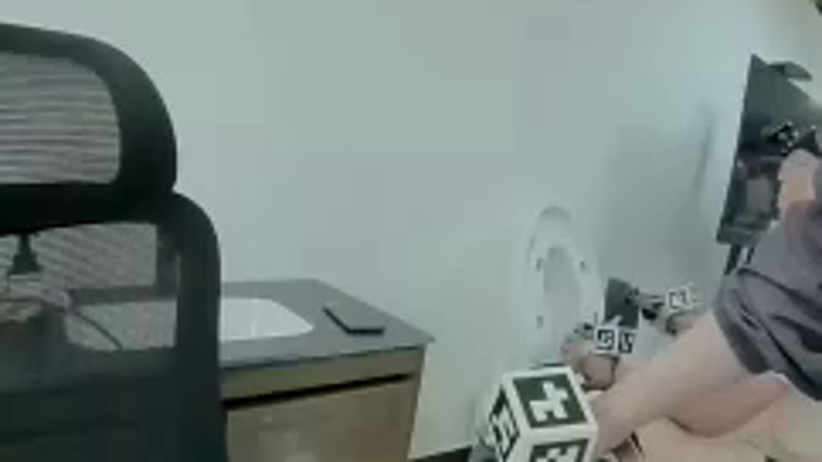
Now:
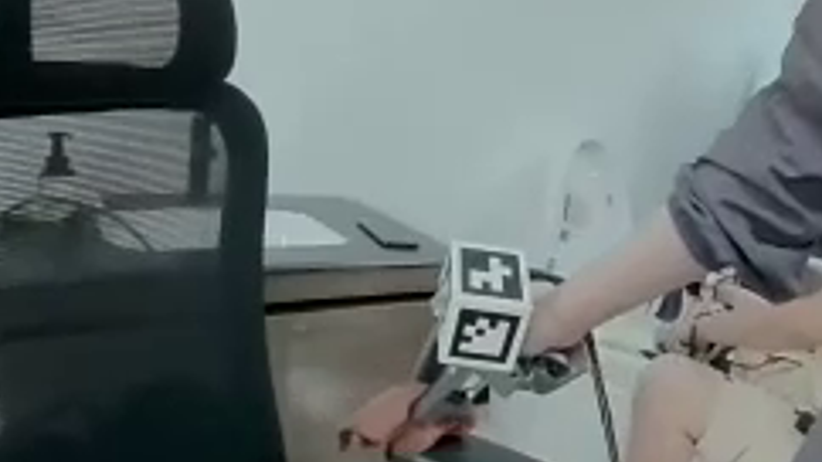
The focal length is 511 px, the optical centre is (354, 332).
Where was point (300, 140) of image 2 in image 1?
[259, 229]
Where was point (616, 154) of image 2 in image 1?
[581, 219]
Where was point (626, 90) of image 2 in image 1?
[585, 153]
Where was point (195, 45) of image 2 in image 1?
[137, 162]
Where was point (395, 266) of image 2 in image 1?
[363, 353]
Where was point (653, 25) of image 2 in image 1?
[607, 89]
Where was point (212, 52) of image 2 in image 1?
[155, 167]
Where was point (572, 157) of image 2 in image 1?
[535, 226]
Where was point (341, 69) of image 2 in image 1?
[303, 155]
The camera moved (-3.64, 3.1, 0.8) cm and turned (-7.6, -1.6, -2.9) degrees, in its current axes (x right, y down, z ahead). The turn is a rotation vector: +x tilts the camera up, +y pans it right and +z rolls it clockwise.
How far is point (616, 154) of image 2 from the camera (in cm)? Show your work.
Match in image 1: (581, 219)
Lens distortion: too large to triangulate
Estimated depth ~ 172.6 cm
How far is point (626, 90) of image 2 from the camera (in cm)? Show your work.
Match in image 1: (585, 153)
Lens distortion: too large to triangulate
Estimated depth ~ 161.7 cm
